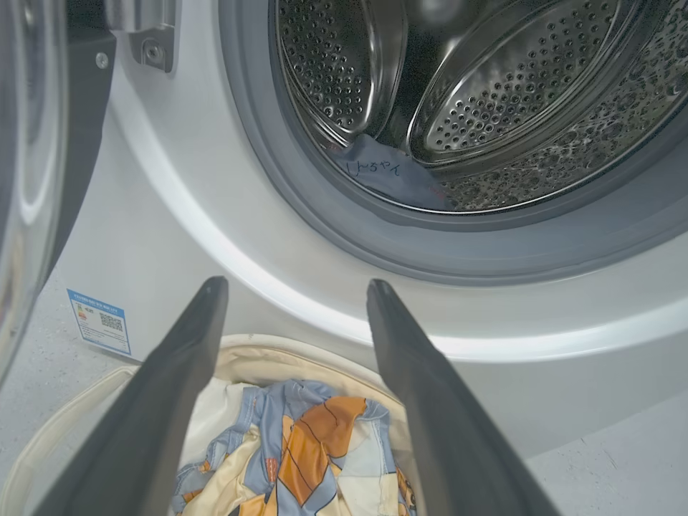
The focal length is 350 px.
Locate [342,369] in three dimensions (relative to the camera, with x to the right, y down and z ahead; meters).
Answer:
(-0.002, 0.102, 0.324)

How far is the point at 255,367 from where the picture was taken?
0.320 meters

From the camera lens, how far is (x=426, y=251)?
0.275 metres

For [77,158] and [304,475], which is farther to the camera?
[304,475]

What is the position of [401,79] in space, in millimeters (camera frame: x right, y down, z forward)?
(79, -248, 489)

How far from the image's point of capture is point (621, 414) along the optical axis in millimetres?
351

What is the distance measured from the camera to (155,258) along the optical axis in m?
0.267

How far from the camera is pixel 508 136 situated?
1.677ft

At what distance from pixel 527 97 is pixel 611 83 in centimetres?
9.1

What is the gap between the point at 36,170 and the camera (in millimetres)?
128

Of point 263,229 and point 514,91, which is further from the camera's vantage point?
point 514,91

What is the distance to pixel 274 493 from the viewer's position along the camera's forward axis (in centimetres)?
28.1

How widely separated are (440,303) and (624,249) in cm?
12.6

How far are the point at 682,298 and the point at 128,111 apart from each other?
1.293 feet

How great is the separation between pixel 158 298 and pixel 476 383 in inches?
11.86

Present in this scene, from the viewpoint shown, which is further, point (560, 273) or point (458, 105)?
point (458, 105)

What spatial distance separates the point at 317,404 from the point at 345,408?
0.024 meters

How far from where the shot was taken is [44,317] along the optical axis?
41.7 cm

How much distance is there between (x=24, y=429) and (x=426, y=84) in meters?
0.640

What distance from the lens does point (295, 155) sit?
219mm

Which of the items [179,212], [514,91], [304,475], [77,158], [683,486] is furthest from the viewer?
[683,486]

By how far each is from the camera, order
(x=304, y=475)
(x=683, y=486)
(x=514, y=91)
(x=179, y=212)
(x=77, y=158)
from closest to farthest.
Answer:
(x=77, y=158), (x=179, y=212), (x=304, y=475), (x=514, y=91), (x=683, y=486)

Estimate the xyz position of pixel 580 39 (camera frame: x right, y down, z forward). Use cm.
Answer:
(28.4, -26.3, 43.1)
